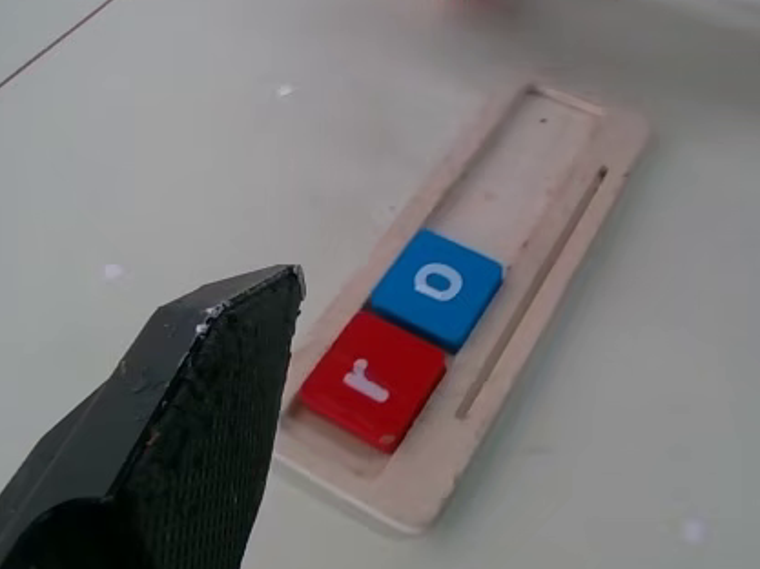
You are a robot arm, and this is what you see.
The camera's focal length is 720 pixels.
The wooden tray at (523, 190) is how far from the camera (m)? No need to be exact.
I'd estimate 0.25 m.
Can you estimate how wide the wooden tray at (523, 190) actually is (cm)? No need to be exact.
Looks like 6 cm.
